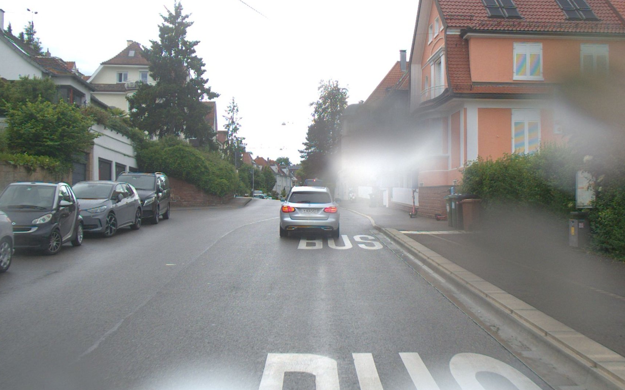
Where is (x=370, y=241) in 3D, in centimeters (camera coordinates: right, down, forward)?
(158, 122, 1625)

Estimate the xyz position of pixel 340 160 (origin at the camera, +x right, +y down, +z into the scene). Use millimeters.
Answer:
(3306, -3942, 69481)

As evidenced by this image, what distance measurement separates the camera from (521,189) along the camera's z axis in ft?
51.5

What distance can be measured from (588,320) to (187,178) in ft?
116

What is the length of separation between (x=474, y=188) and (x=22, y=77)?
91.6 ft

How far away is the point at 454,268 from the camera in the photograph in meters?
9.77

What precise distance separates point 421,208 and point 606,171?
1700 cm

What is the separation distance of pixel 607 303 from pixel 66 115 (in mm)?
24010

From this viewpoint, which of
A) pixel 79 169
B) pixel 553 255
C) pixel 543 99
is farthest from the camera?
pixel 543 99

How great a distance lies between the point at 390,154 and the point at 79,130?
80.5ft

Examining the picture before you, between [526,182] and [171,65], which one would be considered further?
[171,65]

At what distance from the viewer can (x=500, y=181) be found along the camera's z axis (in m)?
17.0

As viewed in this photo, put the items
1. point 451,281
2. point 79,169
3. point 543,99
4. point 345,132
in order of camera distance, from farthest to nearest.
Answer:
point 345,132
point 543,99
point 79,169
point 451,281

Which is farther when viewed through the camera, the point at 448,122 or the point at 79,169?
the point at 448,122

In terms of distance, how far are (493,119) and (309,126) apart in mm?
46079

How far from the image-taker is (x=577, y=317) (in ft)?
20.0

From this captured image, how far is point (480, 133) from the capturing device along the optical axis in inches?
1104

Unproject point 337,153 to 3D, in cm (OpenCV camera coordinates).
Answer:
(298, -465, 6939)

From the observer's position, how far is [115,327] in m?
6.46

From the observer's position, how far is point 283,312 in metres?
7.40

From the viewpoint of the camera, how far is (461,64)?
28.3 metres

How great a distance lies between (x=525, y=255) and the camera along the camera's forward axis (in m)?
11.5

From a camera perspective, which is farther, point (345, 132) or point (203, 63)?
point (345, 132)
